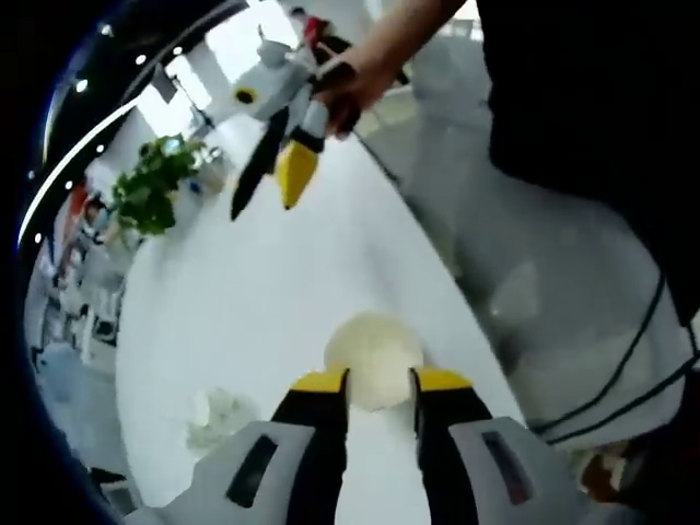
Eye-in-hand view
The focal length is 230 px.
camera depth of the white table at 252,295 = 34.5 cm
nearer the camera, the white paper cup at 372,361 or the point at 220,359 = the white paper cup at 372,361
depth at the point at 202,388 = 28.4 cm
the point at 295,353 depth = 28.1 cm
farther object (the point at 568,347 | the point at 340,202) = the point at 340,202
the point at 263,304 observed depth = 33.1 cm
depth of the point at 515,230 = 19.9 cm
